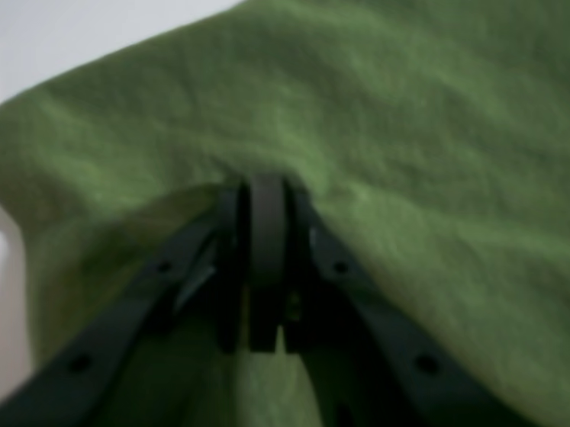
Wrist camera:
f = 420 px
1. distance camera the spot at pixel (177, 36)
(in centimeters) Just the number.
12
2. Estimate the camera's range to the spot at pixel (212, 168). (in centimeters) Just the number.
12
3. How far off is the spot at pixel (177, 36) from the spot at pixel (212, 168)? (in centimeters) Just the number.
4
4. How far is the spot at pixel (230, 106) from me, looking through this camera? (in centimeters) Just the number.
12
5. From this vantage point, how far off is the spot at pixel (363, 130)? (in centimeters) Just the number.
13
